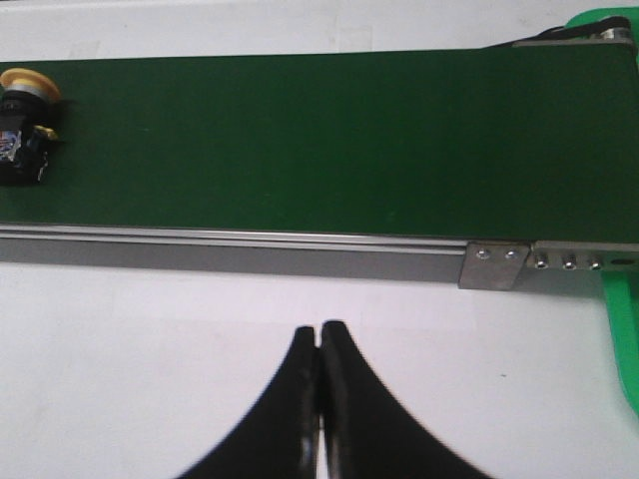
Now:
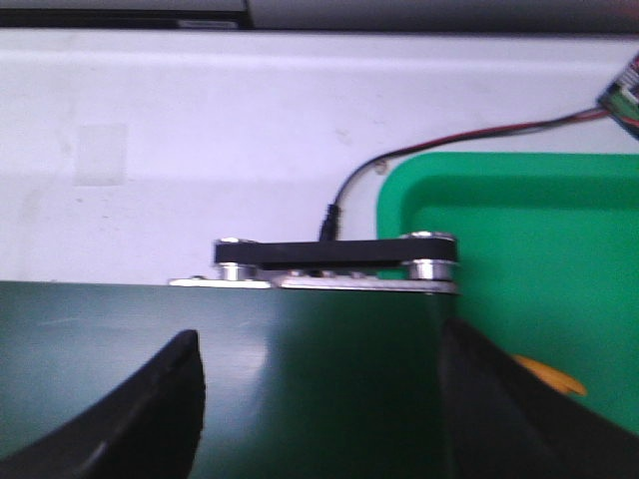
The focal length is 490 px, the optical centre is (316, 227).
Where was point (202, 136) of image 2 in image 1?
[423, 28]
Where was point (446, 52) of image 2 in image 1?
out of view
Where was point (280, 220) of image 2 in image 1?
hidden
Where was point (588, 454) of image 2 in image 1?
on the gripper
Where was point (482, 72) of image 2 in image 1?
out of view
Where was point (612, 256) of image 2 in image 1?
out of view
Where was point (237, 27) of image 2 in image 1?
out of view
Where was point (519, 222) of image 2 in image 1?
out of view
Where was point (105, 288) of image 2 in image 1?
[402, 53]
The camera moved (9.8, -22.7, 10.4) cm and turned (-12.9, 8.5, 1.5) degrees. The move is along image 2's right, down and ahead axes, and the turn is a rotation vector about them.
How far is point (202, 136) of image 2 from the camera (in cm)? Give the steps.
Match in image 1: (423, 28)
Lens distortion: small
Without the rotation = (423, 28) rotated by (12.9, -8.5, -1.5) degrees = (350, -112)
Disparity in y = -112 - 136 = -248 px
Pixels from centre = -112 - 227 = -339 px
Depth = (focal length × move down - pixels from centre × move ahead) / disparity = (490 × (-22.7) - (-339) × 10.4) / (-248) = (-11123 - (-3525.6)) / (-248) = -7597.4 / (-248) = 30.6 cm
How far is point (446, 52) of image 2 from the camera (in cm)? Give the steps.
Match in image 1: out of view, so can't triangulate
Depth by eye ≈ 32.2 cm
